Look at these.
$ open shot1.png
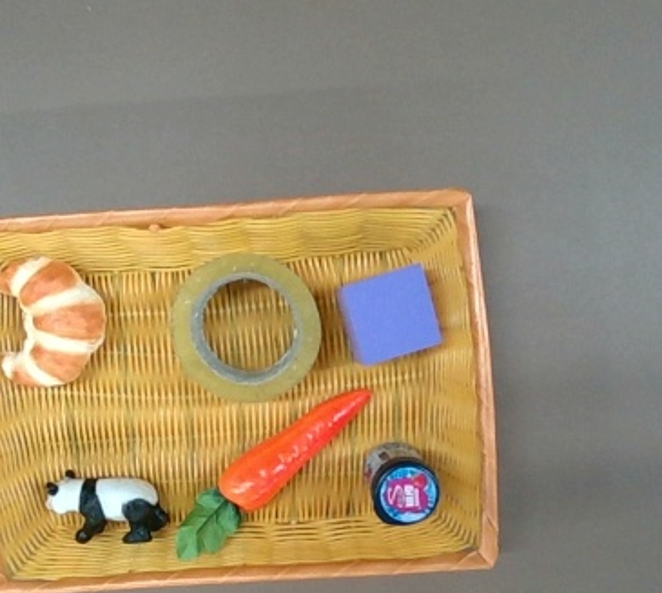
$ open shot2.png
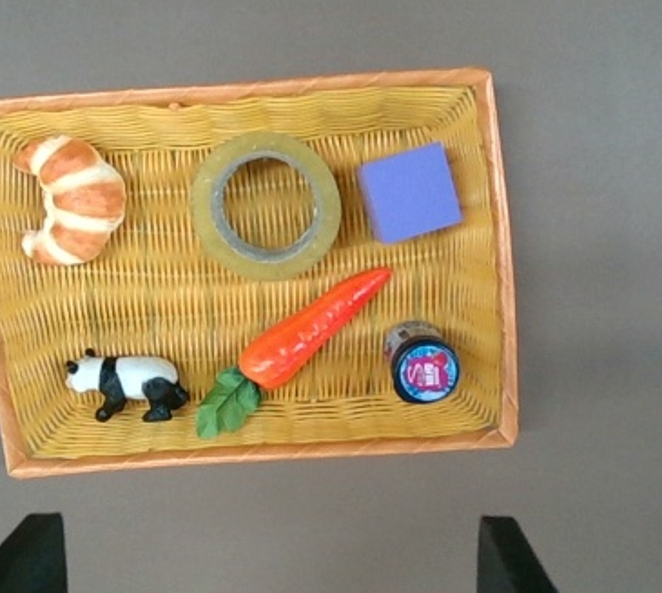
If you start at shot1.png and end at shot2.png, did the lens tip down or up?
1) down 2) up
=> 1
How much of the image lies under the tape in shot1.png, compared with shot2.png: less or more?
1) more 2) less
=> 2
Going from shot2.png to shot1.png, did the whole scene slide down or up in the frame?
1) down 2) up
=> 1
